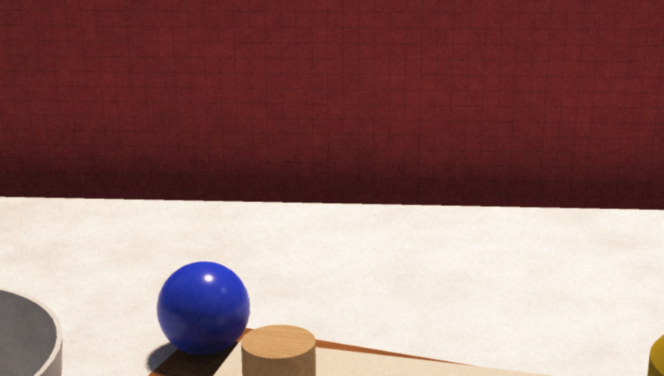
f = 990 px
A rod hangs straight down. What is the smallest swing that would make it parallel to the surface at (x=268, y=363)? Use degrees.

0

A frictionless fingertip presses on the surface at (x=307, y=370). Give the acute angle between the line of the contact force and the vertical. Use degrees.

90

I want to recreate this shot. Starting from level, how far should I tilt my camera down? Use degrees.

18

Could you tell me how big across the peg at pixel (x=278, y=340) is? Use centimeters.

4.1

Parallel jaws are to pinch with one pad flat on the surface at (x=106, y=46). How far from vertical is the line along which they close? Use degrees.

90

